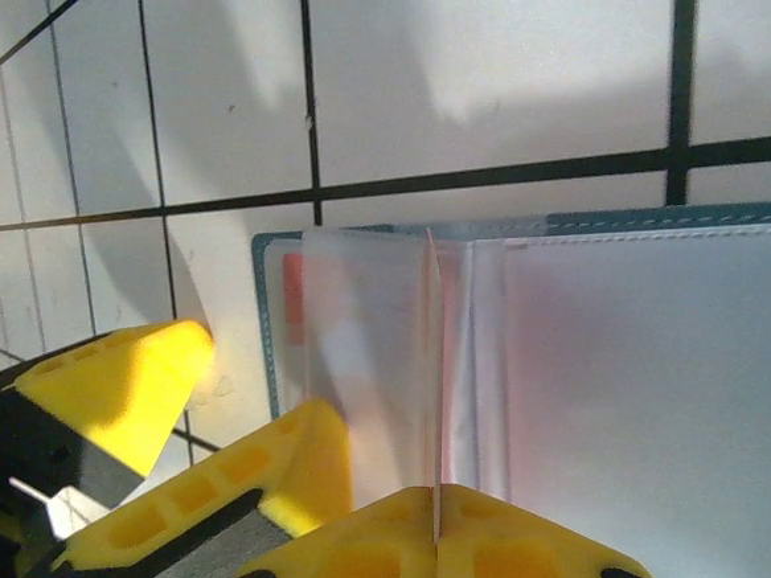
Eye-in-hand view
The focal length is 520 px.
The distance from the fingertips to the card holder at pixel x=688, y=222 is 6.9 cm.
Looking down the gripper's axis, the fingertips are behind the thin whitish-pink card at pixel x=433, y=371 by 3.4 cm.
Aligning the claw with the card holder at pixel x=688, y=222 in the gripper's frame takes 4.5 cm to the right and 4.7 cm up.
